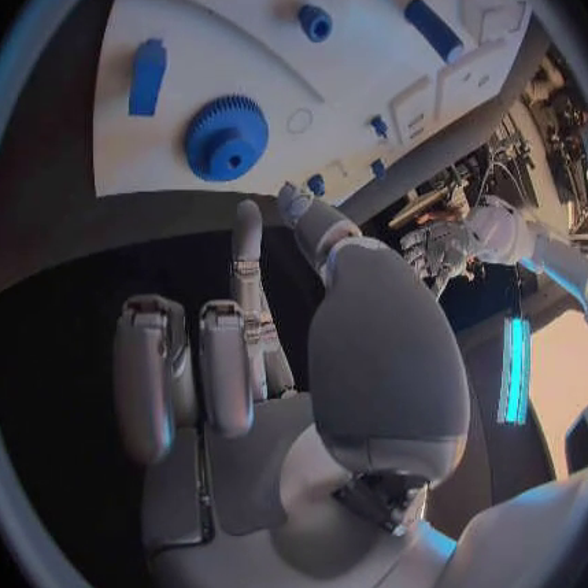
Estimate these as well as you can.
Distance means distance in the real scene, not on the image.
How far apart, point to point, are the spot at (247,118) and the spot at (237,166)? Tell me briefly.
Somewhere around 1.1 inches.

depth from camera for the spot at (247,118)
Tell me briefly.
It's 3.7 inches away.

How far is the spot at (180,111) away from the spot at (299,106)? Tell me briefly.
Looks like 3.4 inches.

